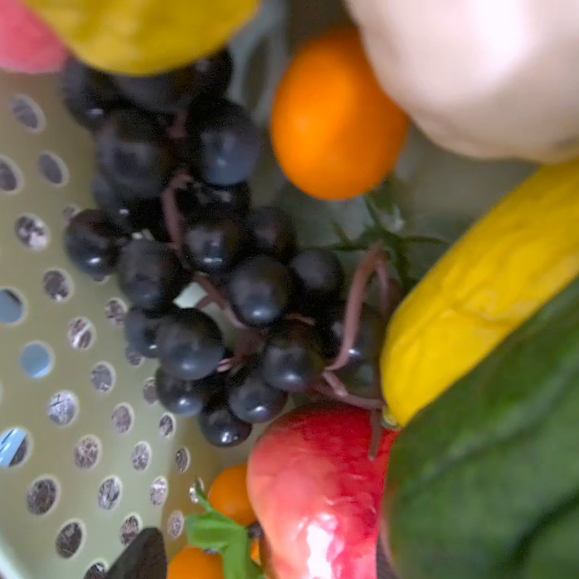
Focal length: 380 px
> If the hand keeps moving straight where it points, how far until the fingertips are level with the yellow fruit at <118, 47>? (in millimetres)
About 13 millimetres along the axis.
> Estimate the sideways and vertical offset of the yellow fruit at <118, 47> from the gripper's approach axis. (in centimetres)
Move the gripper 2.4 centimetres left and 9.9 centimetres up.
